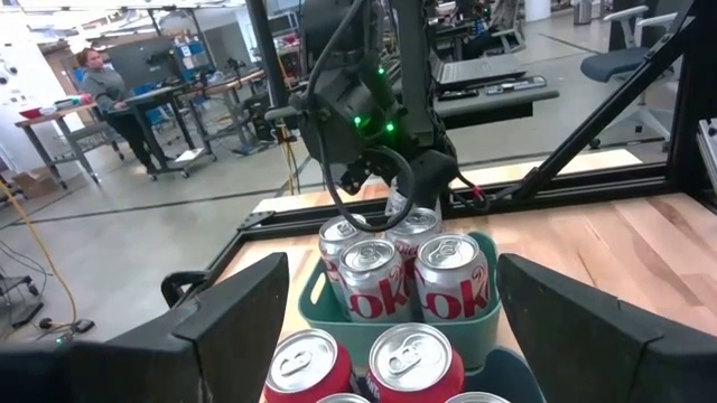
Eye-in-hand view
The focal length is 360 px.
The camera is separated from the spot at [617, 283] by 40 cm.
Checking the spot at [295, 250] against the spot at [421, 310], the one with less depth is the spot at [421, 310].
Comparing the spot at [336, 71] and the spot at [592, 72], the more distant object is the spot at [592, 72].
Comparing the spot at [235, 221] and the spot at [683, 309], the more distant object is the spot at [235, 221].
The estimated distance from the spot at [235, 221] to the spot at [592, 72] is 286 cm.
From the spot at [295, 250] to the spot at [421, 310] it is 33 cm.
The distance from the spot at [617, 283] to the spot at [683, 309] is 6 cm.
